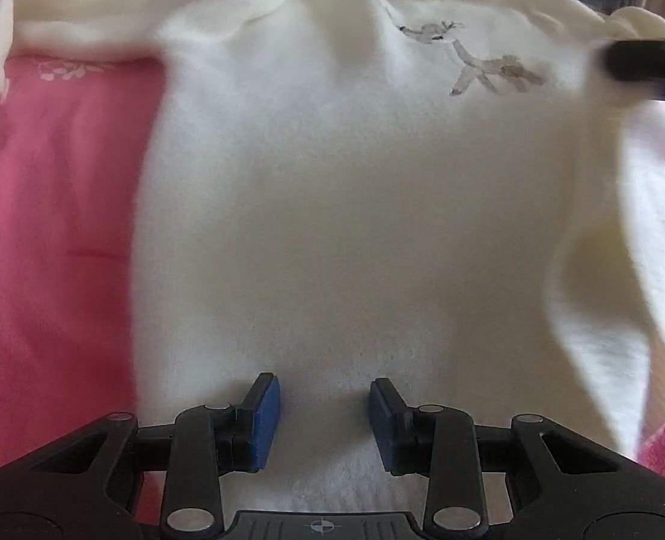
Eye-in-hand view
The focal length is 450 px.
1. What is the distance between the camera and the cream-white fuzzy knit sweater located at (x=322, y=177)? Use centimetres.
23
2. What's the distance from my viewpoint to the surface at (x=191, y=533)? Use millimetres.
60
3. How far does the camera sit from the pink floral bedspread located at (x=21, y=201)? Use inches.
8
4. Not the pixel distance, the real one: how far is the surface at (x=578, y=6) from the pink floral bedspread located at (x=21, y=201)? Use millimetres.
628
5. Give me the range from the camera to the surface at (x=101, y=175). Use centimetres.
23
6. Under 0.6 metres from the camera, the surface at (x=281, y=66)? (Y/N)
Y
